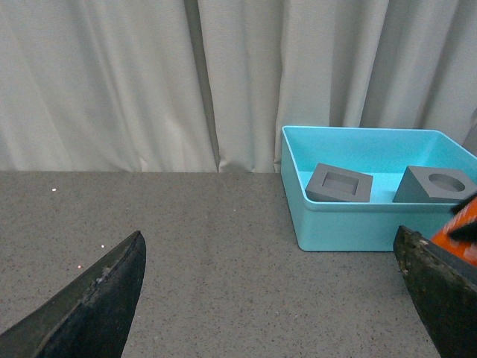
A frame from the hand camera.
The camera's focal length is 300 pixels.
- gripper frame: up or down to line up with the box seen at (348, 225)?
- Down.
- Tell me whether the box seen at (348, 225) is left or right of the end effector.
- Right.
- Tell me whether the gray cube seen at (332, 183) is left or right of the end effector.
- Right.
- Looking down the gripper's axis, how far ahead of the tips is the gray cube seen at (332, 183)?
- 332mm.
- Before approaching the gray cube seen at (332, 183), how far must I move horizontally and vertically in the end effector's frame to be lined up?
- 140mm right, then 170mm down.
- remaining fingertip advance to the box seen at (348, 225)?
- 246mm.
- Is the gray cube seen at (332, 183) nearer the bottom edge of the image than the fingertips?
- No.
